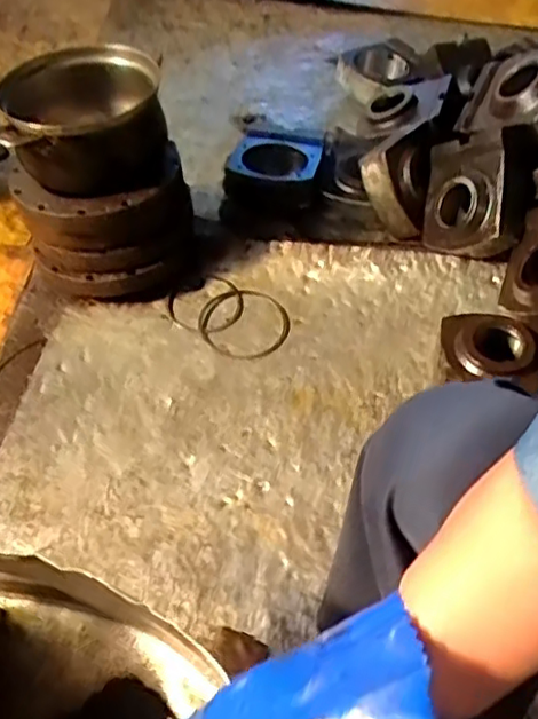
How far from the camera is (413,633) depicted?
12.03 inches

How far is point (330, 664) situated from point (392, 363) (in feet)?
2.275

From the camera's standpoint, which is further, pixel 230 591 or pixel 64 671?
pixel 230 591

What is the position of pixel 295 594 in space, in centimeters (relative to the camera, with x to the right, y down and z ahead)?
(3.0, 26.2, 81.2)

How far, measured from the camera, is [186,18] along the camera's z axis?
1.688m

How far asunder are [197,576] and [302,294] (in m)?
0.432

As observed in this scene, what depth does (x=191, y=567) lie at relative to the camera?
82.8 cm

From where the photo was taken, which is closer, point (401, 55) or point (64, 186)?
point (64, 186)

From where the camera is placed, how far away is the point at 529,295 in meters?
0.920

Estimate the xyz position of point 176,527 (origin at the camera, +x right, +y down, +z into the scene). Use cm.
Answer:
(-10.9, 19.9, 87.2)

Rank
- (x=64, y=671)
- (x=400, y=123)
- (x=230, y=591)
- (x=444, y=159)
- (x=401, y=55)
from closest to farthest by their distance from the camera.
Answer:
(x=64, y=671) < (x=230, y=591) < (x=444, y=159) < (x=400, y=123) < (x=401, y=55)

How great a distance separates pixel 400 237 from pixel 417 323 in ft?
0.521

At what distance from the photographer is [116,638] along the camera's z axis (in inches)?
20.69

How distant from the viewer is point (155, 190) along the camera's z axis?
1010 mm

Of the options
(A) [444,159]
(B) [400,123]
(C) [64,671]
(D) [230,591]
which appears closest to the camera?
(C) [64,671]

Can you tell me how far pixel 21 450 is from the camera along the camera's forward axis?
935 mm

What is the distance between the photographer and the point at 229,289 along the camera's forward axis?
1.066 meters

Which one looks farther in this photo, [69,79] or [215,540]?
[69,79]

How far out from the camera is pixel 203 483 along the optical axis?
907 mm

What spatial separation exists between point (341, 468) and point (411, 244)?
0.381 metres

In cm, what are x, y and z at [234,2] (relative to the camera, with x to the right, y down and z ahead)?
(-7.9, -81.4, 165.3)

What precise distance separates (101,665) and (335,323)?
2.006 ft

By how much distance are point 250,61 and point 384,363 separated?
33.34 inches
